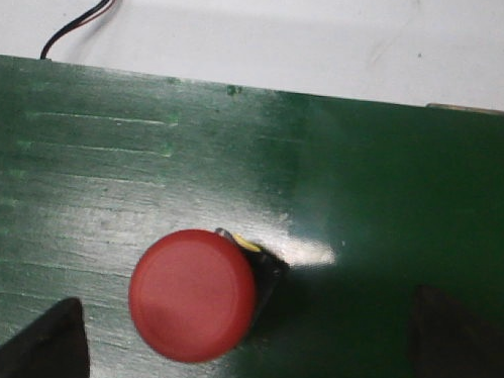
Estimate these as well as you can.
Query: Suppose I flip the picture like a mirror. Where does the smooth green conveyor belt at (61, 167) land relative to the red button at (191, 283): left or right?
Result: right
Query: In the horizontal range covered by the smooth green conveyor belt at (61, 167) and the red button at (191, 283), is the red button at (191, 283) at the right or left end?
Result: right
Query: A helper must lay a rope straight from the camera to one object. Which requires the shortest rope, the red button at (191, 283) or the smooth green conveyor belt at (61, 167)?
Result: the red button
Query: Switching sharp focus from the smooth green conveyor belt at (61, 167) to the red button at (191, 283), should the focus distance move nearer or farther?
Result: nearer
